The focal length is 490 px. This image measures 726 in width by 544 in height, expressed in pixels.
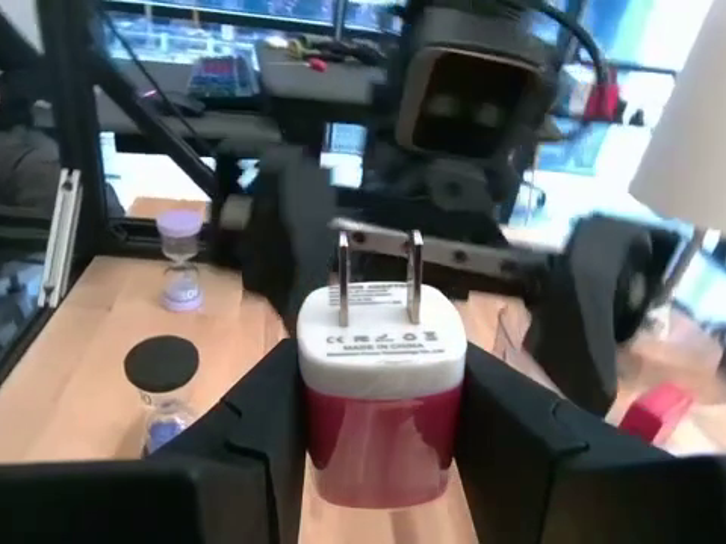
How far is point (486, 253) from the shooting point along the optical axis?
0.648ft

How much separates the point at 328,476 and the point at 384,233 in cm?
11.4

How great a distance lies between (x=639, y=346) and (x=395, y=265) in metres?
0.428

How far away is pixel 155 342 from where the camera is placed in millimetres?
319

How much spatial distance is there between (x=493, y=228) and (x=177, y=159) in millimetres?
438

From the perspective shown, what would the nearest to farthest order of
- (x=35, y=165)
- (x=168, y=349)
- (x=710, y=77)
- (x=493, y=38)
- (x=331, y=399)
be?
(x=331, y=399) < (x=493, y=38) < (x=168, y=349) < (x=710, y=77) < (x=35, y=165)

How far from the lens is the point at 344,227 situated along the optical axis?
18.9 cm

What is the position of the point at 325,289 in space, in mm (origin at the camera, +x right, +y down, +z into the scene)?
(-8, 4, 103)

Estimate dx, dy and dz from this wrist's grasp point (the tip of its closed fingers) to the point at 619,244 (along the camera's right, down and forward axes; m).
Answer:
(0.087, -0.028, 0.069)

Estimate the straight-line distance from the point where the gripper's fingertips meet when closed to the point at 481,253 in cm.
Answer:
10.0

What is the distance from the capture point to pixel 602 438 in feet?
0.211

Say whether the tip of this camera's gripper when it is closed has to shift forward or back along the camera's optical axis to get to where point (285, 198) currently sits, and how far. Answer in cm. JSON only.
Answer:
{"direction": "forward", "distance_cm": 6.0}

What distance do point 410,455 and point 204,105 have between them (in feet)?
3.306

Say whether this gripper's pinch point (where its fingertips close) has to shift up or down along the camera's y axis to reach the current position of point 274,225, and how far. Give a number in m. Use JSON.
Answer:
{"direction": "up", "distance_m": 0.034}

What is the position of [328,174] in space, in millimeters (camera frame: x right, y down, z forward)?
(-13, -38, 189)

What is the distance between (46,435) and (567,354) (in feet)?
1.249

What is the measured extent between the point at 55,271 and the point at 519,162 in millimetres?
489

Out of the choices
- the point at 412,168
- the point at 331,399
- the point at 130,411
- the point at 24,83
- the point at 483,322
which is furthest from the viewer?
the point at 24,83

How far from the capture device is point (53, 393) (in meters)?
0.392

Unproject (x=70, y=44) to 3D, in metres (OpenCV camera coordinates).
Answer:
(-0.287, -0.223, 0.459)

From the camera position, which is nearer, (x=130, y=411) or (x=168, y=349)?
(x=168, y=349)

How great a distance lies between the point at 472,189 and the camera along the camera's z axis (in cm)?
20.7

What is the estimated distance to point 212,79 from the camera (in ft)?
3.521

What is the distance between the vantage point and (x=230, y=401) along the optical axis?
0.073 metres

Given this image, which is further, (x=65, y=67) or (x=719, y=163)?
(x=65, y=67)

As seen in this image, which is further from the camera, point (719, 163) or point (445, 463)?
point (719, 163)

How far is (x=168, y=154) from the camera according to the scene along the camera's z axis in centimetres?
53.7
